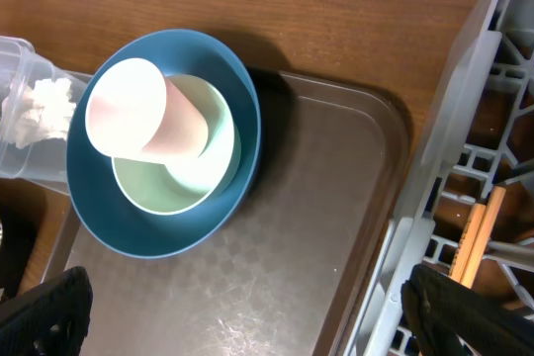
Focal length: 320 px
Considering only the image's vertical axis, to reach the pale green bowl at 164,189, which way does the brown tray at 255,295 need to move?
up

Direction check: does moving the brown tray at 255,295 to the pink cup at 144,124 mean going left or right in the image?
left

From the camera's view, does the brown tray at 255,295 sit to the right or to the left of the pale green bowl at 164,189?
right

